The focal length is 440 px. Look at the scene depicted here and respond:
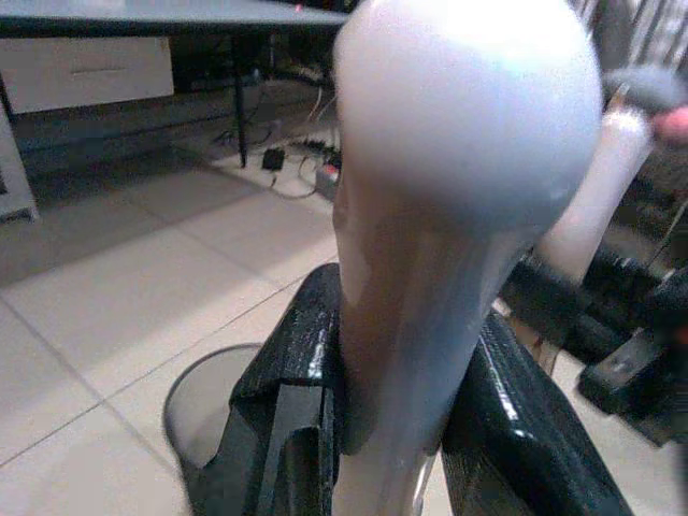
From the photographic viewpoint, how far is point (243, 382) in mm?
65

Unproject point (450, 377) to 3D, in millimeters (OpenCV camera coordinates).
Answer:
(15, 17, 63)

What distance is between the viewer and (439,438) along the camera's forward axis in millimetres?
76

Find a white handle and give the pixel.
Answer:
[452, 215]

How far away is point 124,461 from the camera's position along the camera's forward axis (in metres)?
0.754

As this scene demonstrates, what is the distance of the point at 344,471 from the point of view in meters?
0.082

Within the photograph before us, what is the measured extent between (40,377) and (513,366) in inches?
41.11

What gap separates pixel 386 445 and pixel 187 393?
2.085 ft

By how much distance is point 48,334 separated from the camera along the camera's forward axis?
37.27 inches

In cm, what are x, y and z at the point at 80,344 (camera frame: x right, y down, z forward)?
(-57.9, 18.4, 93.4)

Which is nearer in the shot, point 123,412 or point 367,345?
point 367,345

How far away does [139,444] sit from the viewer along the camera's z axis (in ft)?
2.556

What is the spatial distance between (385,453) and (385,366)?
2.1 centimetres

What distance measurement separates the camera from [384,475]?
78mm

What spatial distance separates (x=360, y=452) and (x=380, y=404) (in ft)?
0.049

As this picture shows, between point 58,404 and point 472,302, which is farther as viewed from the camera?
point 58,404

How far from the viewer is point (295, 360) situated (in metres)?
0.063
